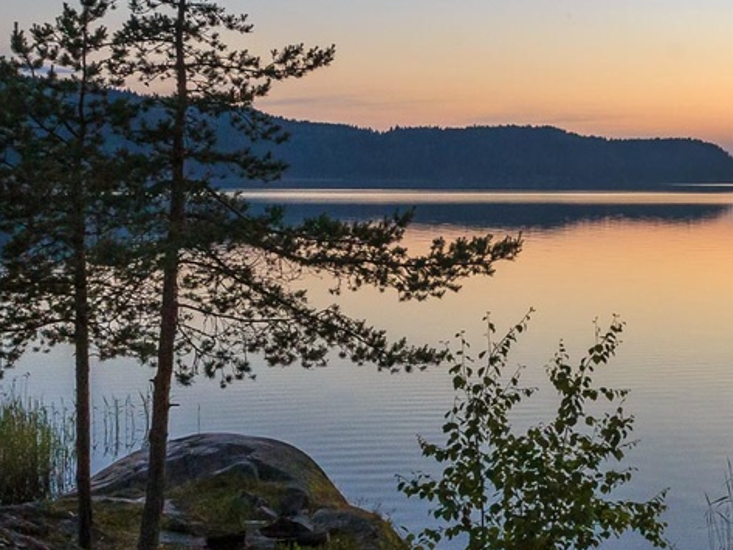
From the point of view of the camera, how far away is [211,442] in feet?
80.4

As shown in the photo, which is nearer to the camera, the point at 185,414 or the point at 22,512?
the point at 22,512

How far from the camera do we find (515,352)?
41.7 metres

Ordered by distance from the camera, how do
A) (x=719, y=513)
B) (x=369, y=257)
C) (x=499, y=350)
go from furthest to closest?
(x=719, y=513)
(x=369, y=257)
(x=499, y=350)

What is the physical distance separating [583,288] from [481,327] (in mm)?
16578

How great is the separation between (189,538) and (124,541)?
0.98 m

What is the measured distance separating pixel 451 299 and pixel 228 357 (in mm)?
41900

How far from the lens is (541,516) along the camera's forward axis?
8.62 m

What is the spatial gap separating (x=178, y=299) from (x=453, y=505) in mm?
8755

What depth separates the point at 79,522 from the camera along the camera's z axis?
18.2 metres

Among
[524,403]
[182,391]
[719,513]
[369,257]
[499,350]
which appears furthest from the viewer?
[182,391]

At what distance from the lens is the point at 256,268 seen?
16742 millimetres

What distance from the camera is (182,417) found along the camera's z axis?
33.1 meters

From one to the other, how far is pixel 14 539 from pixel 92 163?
6505mm

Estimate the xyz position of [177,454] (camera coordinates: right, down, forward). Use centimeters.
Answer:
(-360, 358, 2412)

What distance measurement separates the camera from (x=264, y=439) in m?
25.0

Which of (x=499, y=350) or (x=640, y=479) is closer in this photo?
(x=499, y=350)

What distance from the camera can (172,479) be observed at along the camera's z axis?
2321 centimetres

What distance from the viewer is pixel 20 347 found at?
60.1 ft

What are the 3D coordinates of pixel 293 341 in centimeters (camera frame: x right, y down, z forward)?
(-91, 91, 1622)

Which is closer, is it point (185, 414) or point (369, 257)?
point (369, 257)

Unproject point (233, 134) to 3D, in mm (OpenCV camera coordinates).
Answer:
(-1753, -1930, 17104)

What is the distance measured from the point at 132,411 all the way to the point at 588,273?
43.7 meters
